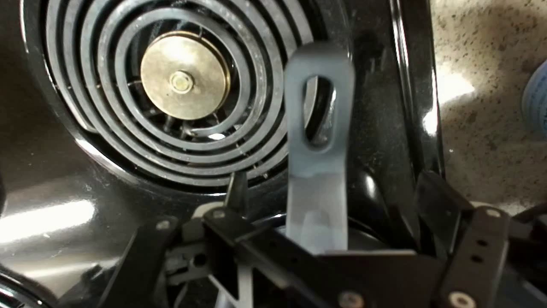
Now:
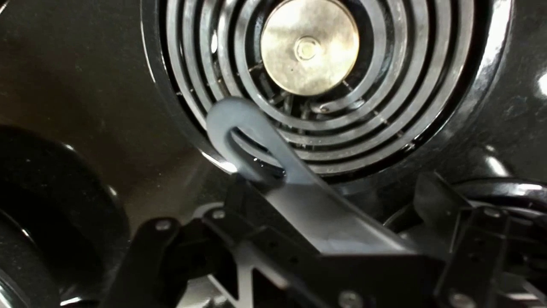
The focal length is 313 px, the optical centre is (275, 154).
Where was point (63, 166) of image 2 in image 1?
out of view
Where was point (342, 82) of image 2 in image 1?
[212, 114]
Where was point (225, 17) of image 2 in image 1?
[107, 33]
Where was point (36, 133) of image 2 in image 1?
out of view
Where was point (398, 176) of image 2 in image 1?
[252, 196]
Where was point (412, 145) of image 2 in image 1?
[264, 176]
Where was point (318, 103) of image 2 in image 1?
[190, 126]
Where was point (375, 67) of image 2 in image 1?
[238, 110]
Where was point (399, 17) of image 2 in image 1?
[261, 77]
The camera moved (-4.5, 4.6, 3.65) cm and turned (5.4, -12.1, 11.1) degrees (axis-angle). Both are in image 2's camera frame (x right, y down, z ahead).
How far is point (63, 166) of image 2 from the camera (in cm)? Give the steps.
In image 1: out of view, so can't triangulate
Depth ≈ 29.1 cm
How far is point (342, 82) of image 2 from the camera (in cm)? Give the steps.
In image 1: (212, 114)
Lens distortion: small
Corrected for the turn = (212, 114) rotated by (-5.4, 12.1, -11.1) degrees = (275, 150)
Disparity in y = 150 - 82 = 68 px
Pixels from centre = 150 - 154 = -4 px
Depth = (focal length * move down - pixels from centre * move ahead) / disparity = (313 * 4.6 - (-4) * 3.65) / 68 = (1439.8 - (-14.6)) / 68 = 1454.4 / 68 = 21.4 cm
